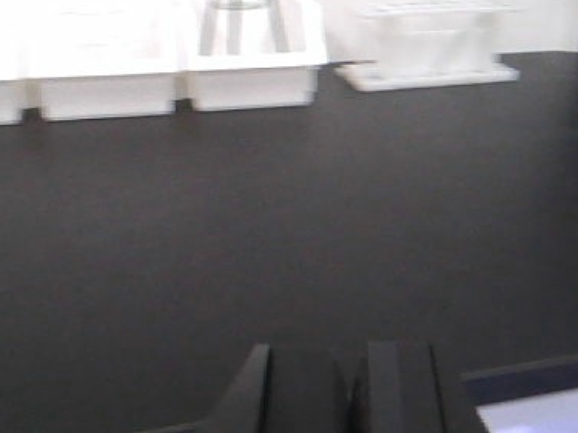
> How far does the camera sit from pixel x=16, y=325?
Looks like 48 cm.
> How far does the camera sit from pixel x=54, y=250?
Looks like 57 cm.
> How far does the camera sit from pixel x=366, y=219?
Looks like 61 cm.
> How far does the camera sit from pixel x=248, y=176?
Looks like 69 cm.
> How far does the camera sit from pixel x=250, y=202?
Looks like 64 cm.
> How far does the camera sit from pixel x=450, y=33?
Looks like 97 cm.
